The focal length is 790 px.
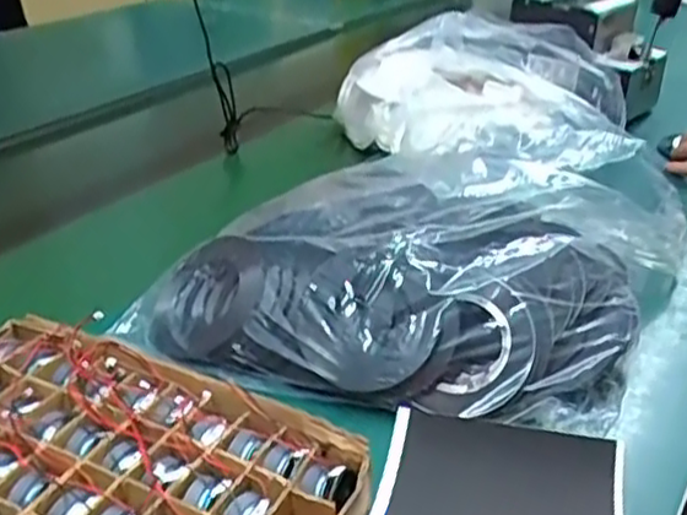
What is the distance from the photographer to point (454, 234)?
0.586m

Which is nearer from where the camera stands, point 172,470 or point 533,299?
point 172,470

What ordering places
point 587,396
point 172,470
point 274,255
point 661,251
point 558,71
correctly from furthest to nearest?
point 558,71 → point 661,251 → point 274,255 → point 587,396 → point 172,470

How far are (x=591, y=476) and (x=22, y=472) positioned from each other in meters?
0.334

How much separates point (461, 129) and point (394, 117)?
0.127 meters

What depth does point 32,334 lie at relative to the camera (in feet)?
1.811

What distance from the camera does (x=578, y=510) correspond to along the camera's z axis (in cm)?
50.2

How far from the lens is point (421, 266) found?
1.803 ft

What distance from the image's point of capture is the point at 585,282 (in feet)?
1.860

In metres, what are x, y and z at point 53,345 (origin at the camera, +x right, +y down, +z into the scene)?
(-0.193, 0.058, 0.539)

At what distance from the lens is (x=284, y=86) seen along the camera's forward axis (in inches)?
63.23

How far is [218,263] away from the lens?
2.022ft

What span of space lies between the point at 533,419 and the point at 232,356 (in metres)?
0.213

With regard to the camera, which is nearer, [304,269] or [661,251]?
[304,269]

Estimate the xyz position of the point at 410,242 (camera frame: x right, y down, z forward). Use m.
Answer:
(0.048, -0.011, 0.564)

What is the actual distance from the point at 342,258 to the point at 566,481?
212mm

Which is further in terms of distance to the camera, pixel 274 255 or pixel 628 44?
pixel 628 44

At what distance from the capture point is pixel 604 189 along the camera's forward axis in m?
0.639

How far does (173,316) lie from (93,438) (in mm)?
155

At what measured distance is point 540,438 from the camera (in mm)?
491

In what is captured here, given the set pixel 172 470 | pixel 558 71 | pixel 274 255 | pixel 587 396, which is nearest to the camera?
pixel 172 470

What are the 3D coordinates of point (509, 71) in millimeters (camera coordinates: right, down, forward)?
(210, -235, 991)

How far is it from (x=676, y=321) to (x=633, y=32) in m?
0.508
